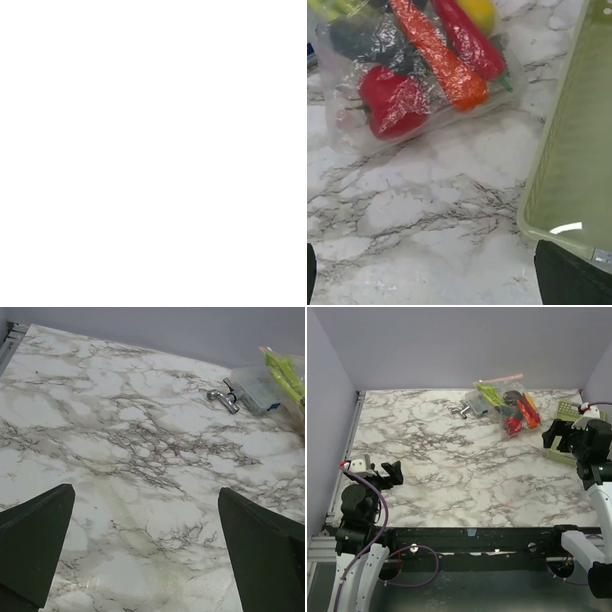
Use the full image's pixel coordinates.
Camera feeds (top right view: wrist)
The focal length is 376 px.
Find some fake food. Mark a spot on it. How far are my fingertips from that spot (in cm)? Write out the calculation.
Where the fingertips would meet: at (423, 250), depth ≈ 14.9 cm
Fake food: at (437, 47), depth ≈ 36.1 cm
Forward = object depth − fingertip depth = 36.1 − 14.9 = 21.2 cm
Right of the fingertips ≈ 0.4 cm
Down from the fingertips ≈ -16.9 cm
Distance = √(forward² + right² + down²) = √(21.2² + 0.4² + (-16.9)²) = 27.1 cm
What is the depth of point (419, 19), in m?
0.360
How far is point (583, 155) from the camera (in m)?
0.393
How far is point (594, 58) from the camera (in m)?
0.420
